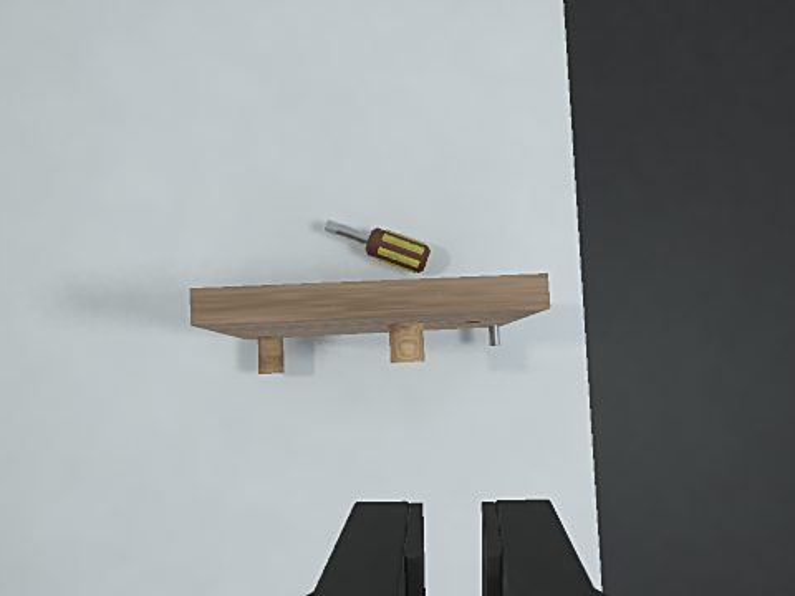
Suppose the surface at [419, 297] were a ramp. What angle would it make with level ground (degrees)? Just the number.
0
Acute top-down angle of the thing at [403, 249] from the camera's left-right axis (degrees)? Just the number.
19
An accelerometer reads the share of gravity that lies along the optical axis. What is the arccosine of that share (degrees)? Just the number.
7
